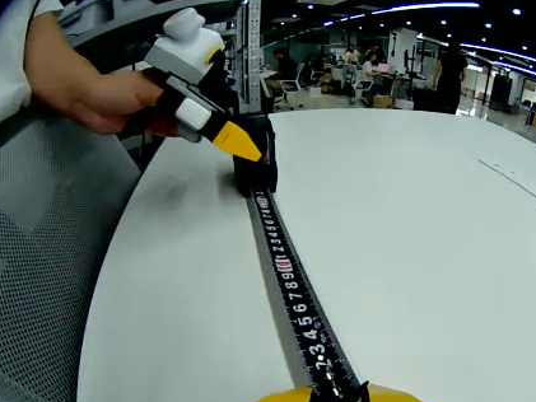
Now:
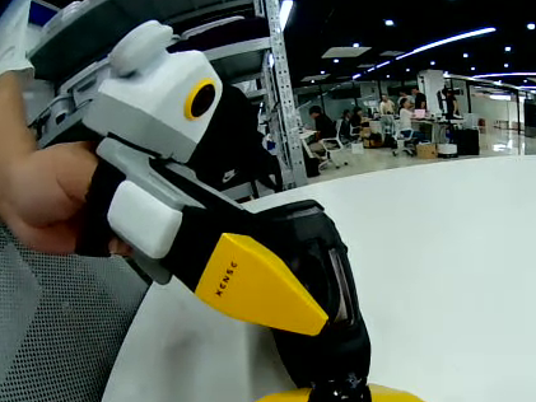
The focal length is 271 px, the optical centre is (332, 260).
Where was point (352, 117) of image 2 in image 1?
[315, 62]
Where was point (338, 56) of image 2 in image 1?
[313, 2]
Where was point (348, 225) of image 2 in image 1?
[283, 138]
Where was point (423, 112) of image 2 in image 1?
[387, 67]
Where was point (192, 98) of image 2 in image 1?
[211, 56]
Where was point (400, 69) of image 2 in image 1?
[374, 23]
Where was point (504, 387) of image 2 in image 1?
[347, 202]
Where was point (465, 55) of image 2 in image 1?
[443, 22]
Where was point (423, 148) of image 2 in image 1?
[380, 100]
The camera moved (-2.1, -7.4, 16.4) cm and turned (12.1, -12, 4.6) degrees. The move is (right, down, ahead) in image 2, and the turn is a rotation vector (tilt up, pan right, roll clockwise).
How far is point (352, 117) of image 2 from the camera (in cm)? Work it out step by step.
In image 1: (315, 62)
Lens distortion: too large to triangulate
Depth ~ 521.1 cm
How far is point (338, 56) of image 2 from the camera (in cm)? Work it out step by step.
In image 1: (313, 2)
Lens distortion: too large to triangulate
Depth ~ 469.7 cm
